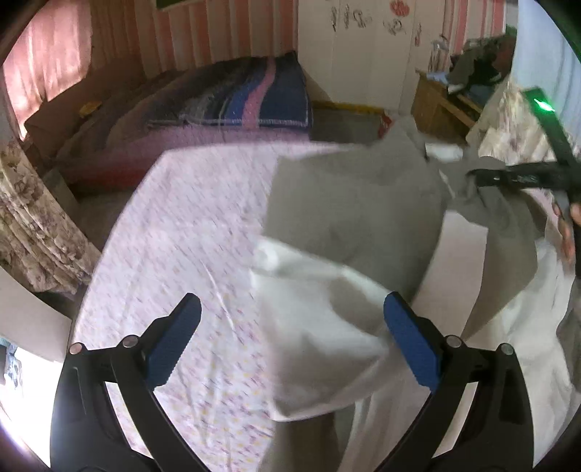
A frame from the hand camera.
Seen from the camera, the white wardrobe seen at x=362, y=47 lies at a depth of 62.9 in.
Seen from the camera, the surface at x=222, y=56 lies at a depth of 82.8 in.
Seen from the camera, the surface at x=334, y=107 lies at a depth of 86.8 in.
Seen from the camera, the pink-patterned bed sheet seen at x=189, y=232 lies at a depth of 9.5 in.
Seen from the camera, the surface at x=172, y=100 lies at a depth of 44.0 in.
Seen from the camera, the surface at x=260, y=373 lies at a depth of 6.1 in.
